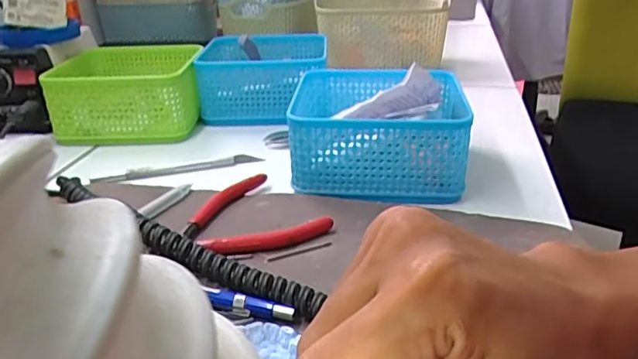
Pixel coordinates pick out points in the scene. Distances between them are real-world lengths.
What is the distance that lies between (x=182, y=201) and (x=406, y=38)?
0.388 metres

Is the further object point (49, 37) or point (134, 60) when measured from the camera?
point (134, 60)

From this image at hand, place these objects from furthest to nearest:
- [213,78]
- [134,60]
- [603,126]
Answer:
1. [603,126]
2. [134,60]
3. [213,78]

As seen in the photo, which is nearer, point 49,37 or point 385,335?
point 385,335

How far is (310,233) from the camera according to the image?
357 millimetres

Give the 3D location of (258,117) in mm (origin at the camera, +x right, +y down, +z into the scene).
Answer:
(-58, -61, 549)

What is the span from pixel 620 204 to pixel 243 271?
3.337 feet

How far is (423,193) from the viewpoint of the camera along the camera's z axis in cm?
40.0

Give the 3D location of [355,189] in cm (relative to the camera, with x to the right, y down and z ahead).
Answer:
(2.6, 0.7, 40.3)

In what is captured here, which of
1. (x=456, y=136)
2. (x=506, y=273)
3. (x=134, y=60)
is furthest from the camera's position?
(x=134, y=60)

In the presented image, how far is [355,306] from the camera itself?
0.587ft

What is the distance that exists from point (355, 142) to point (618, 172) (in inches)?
39.83

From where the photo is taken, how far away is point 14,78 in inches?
20.51

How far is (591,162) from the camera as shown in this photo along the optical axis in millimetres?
1225

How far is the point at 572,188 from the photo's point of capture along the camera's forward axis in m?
1.170

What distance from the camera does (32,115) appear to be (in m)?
0.530

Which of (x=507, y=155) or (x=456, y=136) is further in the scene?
(x=507, y=155)

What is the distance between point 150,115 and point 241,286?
0.835 ft

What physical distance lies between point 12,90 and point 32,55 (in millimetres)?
44

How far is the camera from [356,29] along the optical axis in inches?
26.74

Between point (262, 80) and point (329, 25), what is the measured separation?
188 millimetres

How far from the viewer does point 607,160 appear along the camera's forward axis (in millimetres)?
1216

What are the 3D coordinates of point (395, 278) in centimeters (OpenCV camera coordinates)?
(2.3, 2.9, 16.8)
